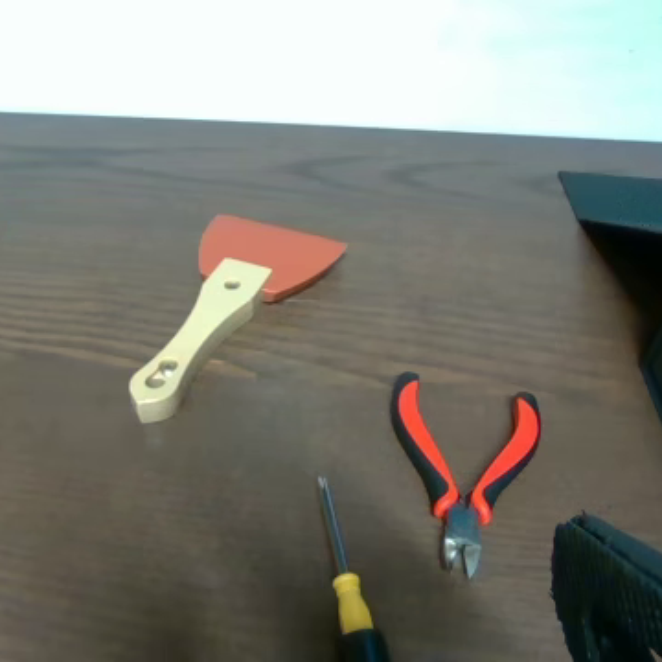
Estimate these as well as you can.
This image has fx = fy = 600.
**Is the pliers less than 40 cm away from the gripper tips or not?**
Yep.

**How far does the camera sit from the orange scraper? Give it in cm. A rough figure will do.**
About 39 cm.

**In the approach direction, what's the distance between the fingertips and the screwdriver? Give it in cm. A rough figure will do.**
About 8 cm.

**Left or right of the claw is the screwdriver?**
Right.

**What's the image-vertical offset of the screwdriver from the gripper's line in the wrist camera? Give it in cm. A rough figure will do.**
Down by 12 cm.

